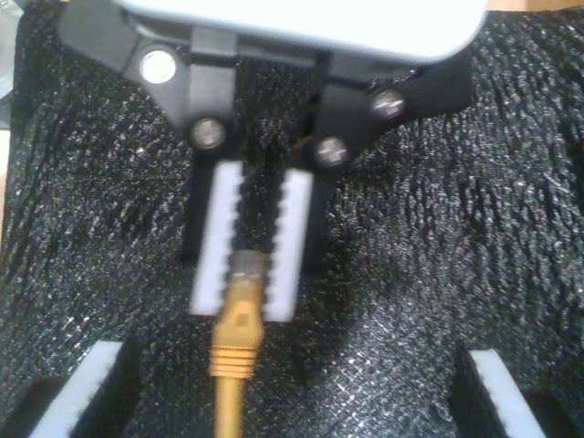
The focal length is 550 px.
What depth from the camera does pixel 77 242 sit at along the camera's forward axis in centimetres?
43.2

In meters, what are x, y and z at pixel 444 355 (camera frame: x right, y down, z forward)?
(0.108, 0.102, 0.412)

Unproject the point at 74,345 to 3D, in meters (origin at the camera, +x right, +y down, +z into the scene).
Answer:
(-0.170, 0.097, 0.425)

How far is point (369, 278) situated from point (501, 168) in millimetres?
129

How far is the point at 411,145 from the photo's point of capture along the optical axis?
1.381ft

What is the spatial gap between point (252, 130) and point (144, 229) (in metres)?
0.113

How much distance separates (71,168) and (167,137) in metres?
0.078

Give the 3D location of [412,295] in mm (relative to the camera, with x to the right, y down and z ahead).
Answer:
(86, 59, 418)

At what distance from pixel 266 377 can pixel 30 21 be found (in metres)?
0.340

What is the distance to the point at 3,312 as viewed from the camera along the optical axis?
0.432m

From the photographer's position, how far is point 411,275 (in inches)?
16.50

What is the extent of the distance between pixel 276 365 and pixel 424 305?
0.392 ft

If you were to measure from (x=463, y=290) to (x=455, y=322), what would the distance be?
0.024m

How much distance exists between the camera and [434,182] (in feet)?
1.378

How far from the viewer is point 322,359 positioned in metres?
0.414

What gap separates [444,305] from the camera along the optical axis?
41.6cm

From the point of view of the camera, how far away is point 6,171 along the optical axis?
18.41 inches

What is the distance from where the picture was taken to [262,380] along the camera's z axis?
16.23 inches
